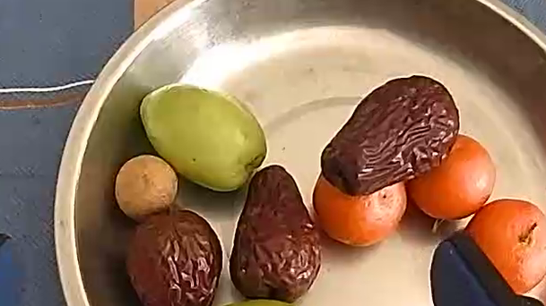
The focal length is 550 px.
The width of the dark wrinkled date at pixel (403,127) is 3.2 centimetres.
Relative to the camera, the dark wrinkled date at pixel (403,127) sits at a depth of 17.6 centimetres.
